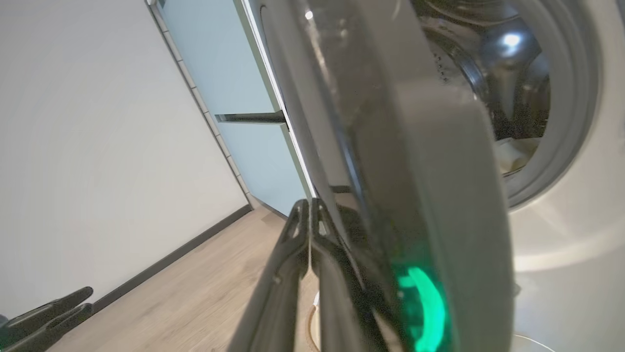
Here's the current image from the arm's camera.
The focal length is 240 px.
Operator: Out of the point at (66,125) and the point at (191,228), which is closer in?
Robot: The point at (66,125)
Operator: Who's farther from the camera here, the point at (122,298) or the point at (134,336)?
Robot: The point at (122,298)
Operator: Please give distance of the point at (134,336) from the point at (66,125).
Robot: 0.771 metres
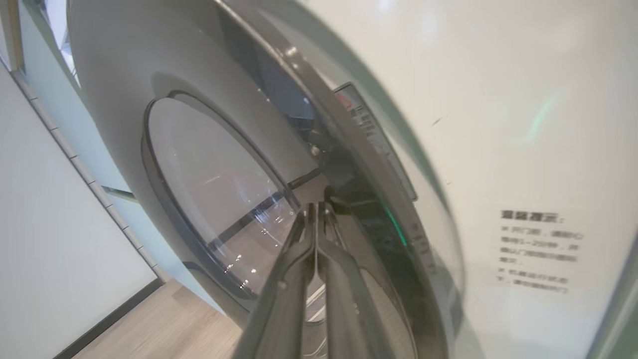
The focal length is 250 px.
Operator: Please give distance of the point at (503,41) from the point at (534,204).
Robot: 0.059 metres
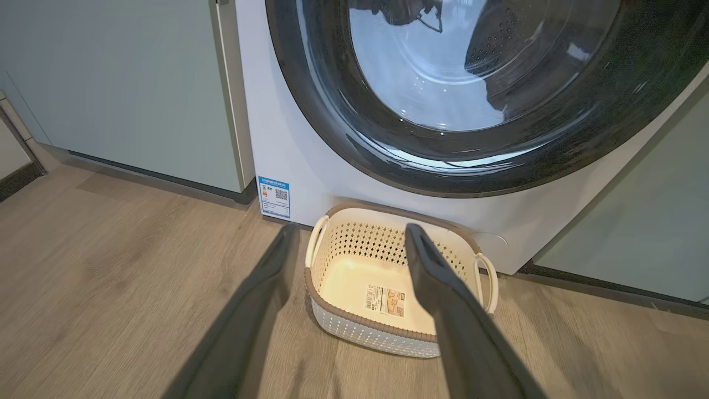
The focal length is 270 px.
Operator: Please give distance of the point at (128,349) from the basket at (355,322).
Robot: 0.403 metres
